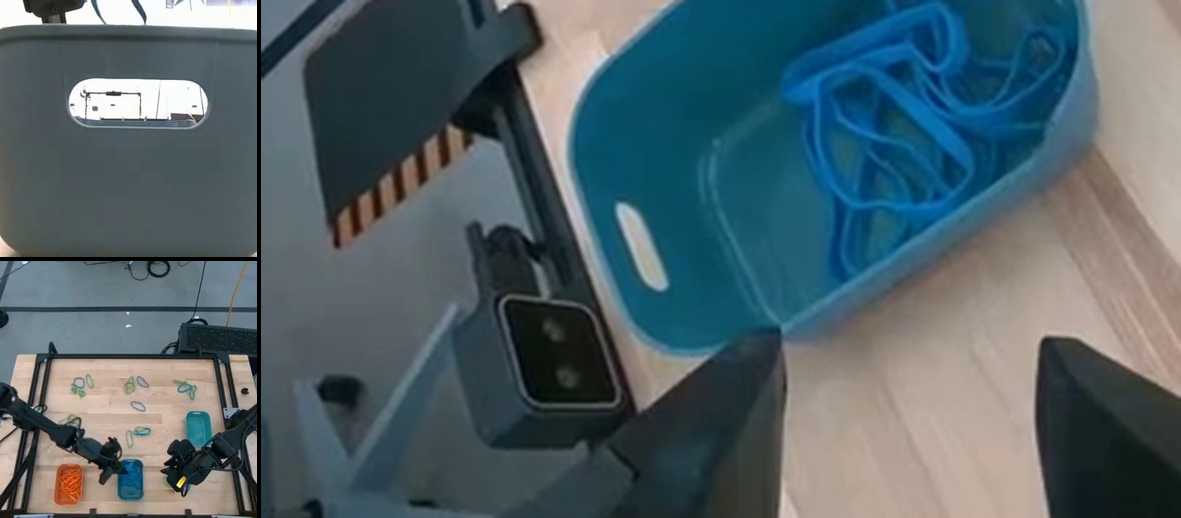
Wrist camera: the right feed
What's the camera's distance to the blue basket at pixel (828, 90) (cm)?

30.1 centimetres

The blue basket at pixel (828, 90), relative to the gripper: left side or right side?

Left

